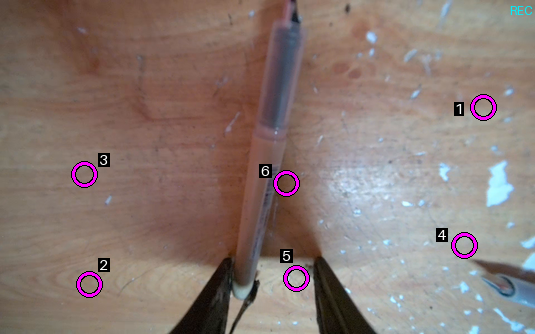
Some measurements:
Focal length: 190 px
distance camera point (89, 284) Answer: 10.6 cm
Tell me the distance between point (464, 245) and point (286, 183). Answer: 9.1 cm
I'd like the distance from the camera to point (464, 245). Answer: 8.9 cm
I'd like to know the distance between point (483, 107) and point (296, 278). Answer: 10.5 cm
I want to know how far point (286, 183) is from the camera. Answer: 7.9 cm
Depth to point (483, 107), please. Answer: 6.6 cm
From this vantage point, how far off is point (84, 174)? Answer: 8.0 cm
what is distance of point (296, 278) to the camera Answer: 10.1 cm
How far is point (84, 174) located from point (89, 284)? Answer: 7.0 cm
